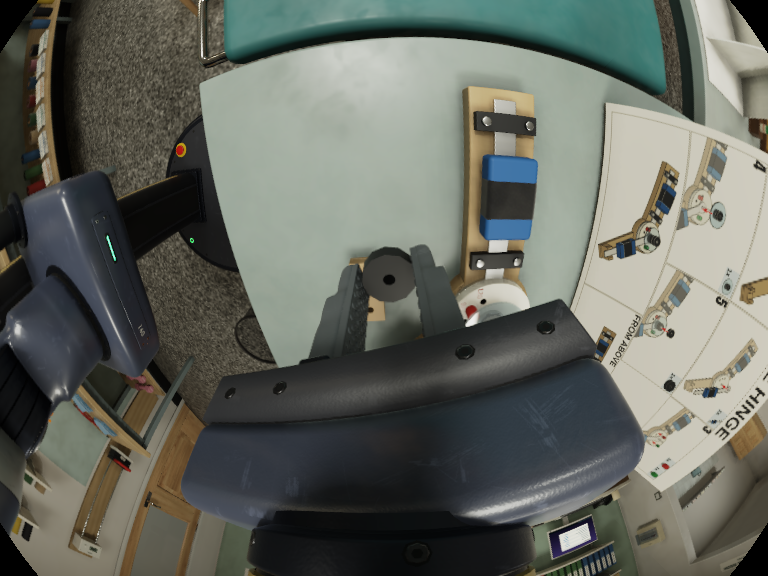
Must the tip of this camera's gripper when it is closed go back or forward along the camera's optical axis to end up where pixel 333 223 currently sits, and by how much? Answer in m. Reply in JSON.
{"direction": "forward", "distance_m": 0.091}

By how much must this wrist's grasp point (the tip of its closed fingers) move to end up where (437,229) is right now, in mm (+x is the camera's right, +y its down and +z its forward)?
(48, -45, 94)

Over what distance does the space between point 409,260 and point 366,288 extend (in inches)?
1.11

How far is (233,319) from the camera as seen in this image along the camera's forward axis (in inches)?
51.65

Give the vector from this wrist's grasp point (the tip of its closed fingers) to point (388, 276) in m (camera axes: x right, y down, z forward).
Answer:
(0.000, 0.004, 0.001)

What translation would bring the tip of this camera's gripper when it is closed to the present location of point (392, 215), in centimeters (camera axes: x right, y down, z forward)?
(0.5, -5.6, 8.7)

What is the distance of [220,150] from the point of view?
0.665 ft

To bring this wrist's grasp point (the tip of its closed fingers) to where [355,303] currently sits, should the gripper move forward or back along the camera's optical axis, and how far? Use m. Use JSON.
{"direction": "back", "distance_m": 0.030}

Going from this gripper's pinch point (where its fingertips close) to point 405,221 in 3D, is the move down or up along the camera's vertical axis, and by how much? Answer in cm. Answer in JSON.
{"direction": "up", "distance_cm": 5.1}

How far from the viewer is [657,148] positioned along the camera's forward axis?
0.442ft

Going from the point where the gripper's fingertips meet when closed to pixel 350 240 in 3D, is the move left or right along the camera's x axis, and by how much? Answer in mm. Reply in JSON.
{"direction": "left", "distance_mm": 35}

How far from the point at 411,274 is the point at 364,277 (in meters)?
0.025

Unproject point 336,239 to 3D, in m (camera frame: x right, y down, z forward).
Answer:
(-0.046, -0.047, 0.255)

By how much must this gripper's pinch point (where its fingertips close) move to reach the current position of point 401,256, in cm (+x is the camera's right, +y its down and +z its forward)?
(0.6, -0.6, -1.5)

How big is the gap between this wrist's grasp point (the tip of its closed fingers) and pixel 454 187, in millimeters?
123

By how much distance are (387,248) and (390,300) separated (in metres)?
0.030

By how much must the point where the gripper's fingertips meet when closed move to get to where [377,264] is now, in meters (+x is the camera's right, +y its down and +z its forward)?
(-0.006, -0.002, -0.014)

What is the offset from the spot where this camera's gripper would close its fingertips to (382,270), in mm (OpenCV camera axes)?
(-4, 1, -12)

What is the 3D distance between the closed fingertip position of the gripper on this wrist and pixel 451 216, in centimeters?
12.0

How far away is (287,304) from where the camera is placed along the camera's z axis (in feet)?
0.971
